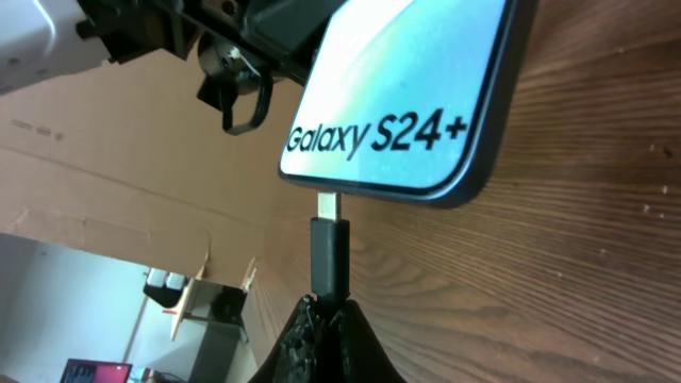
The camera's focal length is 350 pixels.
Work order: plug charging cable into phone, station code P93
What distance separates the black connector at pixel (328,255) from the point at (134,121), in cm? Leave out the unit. 70.4
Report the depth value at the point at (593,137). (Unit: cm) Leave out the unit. 19.1
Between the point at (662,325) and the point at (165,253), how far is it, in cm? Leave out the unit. 74.4
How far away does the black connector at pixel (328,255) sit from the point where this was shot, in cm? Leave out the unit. 8.8
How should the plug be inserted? Straight in, aligned with the port, without forcing.
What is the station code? P93
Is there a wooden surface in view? Yes, there is a brown wood-grain surface.
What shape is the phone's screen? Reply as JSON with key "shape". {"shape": "rounded rectangle"}
